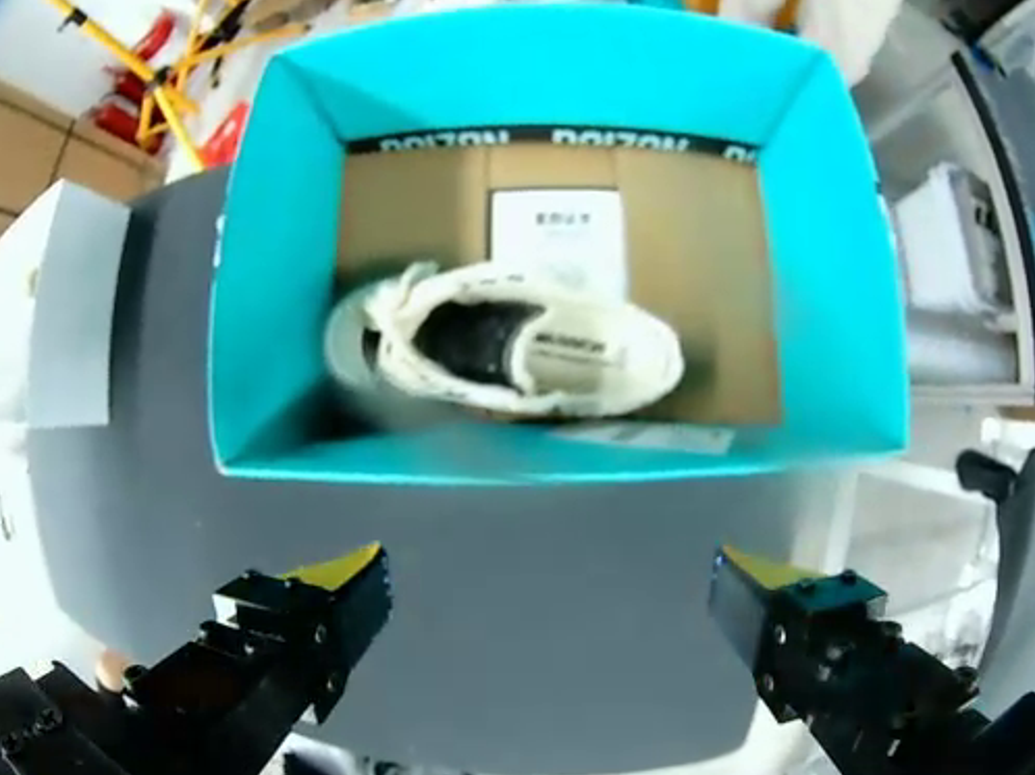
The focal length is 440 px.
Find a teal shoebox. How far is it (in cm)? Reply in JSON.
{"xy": [337, 96], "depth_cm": 25.4}
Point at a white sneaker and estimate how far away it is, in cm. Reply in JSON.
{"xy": [485, 335], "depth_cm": 27.1}
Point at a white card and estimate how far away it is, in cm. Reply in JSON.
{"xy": [560, 231], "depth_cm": 34.6}
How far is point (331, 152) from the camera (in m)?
0.305
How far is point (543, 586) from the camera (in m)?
0.350
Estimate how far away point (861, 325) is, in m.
0.234
